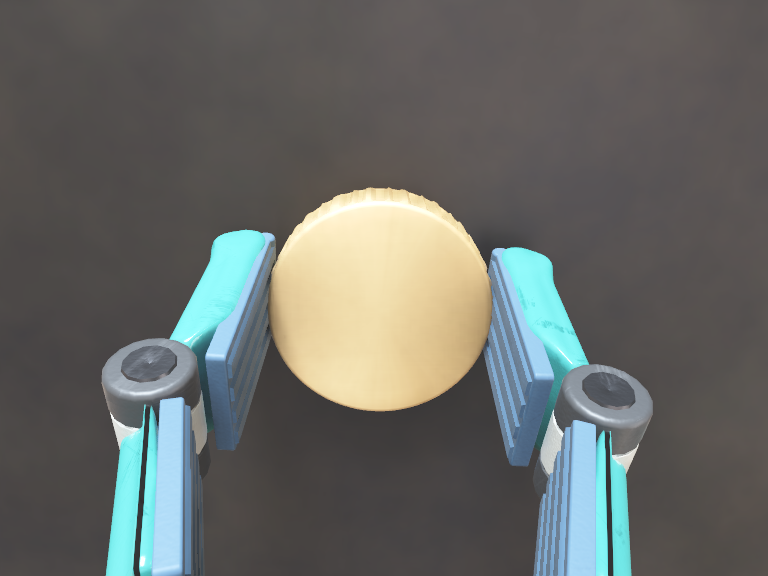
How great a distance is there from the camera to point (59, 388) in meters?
0.160

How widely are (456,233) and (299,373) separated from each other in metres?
0.048

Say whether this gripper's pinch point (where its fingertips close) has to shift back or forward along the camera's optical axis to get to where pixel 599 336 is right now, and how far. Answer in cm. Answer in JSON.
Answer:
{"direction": "forward", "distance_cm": 2.0}

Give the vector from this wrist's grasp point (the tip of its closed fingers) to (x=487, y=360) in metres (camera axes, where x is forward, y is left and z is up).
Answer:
(0.003, -0.024, -0.010)

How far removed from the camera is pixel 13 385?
6.27 inches

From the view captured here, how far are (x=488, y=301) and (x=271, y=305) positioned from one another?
0.048 metres

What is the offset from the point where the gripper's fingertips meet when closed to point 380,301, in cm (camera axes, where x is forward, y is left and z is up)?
(-0.1, 0.0, 0.3)

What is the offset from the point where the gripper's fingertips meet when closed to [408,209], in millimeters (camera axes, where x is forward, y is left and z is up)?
(-8, -6, 23)

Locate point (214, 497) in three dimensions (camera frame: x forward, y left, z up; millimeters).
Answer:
(171, 48, -59)

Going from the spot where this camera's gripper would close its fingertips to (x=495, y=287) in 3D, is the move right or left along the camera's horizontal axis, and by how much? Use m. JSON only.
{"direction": "right", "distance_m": 0.025}

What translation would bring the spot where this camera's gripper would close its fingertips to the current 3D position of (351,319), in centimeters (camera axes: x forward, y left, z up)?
(0.0, 0.6, -0.1)

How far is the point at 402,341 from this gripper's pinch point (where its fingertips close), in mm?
8

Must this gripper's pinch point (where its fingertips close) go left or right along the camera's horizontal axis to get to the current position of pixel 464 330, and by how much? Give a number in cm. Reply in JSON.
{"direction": "right", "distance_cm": 1.9}

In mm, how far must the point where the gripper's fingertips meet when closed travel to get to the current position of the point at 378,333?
4

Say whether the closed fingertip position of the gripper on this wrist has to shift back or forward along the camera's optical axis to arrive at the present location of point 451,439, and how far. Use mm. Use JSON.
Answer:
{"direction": "forward", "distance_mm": 30}

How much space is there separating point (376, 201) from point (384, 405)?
0.049 metres

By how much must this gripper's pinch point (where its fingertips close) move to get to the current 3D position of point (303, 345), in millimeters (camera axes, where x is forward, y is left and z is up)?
(2, 17, -7)

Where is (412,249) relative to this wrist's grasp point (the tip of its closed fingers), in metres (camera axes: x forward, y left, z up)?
(-0.005, -0.007, 0.014)

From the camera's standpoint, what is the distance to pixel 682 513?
0.575 feet

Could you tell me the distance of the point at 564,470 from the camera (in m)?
0.091
